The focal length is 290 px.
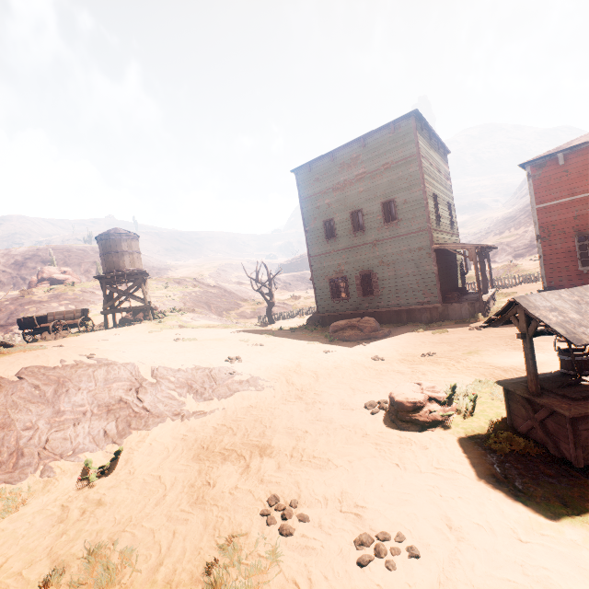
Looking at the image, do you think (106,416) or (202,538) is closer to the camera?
(202,538)

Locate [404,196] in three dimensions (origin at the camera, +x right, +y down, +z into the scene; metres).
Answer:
(6.05, -5.39, 16.19)

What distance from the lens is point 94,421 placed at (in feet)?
23.2

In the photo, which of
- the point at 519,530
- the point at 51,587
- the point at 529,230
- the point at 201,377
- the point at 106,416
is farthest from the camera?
the point at 529,230

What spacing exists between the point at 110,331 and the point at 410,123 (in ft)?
68.3

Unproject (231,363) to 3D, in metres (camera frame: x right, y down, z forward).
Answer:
(-2.13, 2.32, 9.96)

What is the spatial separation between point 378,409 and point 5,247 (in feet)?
355

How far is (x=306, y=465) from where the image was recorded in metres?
5.10

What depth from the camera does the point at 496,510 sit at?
11.7ft

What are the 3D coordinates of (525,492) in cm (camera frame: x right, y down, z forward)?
(296, 255, 378)

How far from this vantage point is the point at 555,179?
1330cm

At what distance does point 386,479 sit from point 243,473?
2429 millimetres

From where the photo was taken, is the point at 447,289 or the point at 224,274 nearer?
the point at 447,289

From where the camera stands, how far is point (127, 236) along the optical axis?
19.9m

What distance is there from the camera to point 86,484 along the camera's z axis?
5.65m

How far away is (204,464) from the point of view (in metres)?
5.62

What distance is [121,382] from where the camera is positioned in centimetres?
808

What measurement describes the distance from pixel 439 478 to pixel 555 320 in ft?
9.05

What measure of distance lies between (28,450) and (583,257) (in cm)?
2030

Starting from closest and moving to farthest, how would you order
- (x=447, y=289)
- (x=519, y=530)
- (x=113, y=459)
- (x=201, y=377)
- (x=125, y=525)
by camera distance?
(x=519, y=530), (x=125, y=525), (x=113, y=459), (x=201, y=377), (x=447, y=289)

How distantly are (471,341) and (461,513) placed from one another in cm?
882

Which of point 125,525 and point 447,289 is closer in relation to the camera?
point 125,525

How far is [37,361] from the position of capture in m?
8.01
